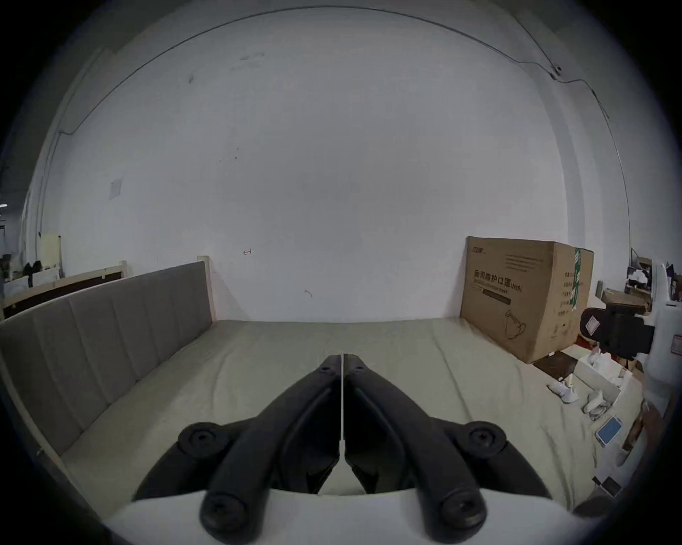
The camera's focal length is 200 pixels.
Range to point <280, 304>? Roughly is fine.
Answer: I'd say 107 centimetres.
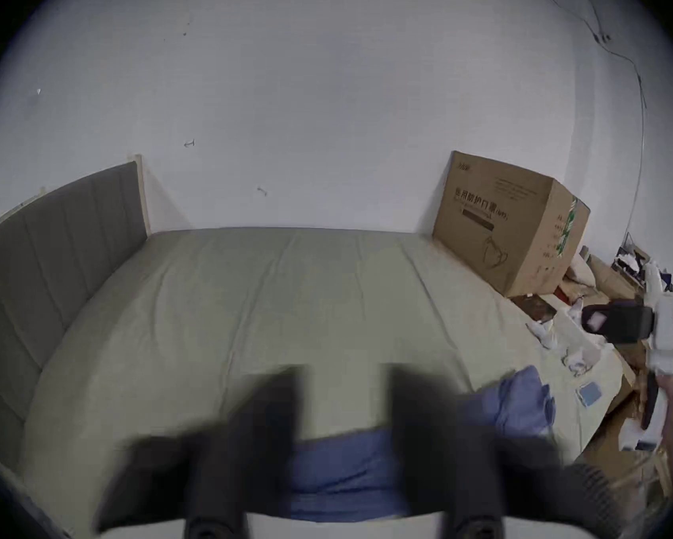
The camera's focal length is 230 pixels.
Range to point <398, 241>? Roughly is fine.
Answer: I'd say 103 centimetres.
